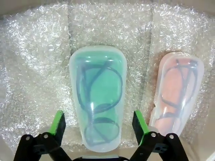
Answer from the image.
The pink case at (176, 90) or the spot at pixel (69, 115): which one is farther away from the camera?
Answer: The spot at pixel (69, 115).
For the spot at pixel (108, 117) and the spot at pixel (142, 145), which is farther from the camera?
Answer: The spot at pixel (108, 117).
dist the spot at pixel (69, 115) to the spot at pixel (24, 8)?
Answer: 160 mm.
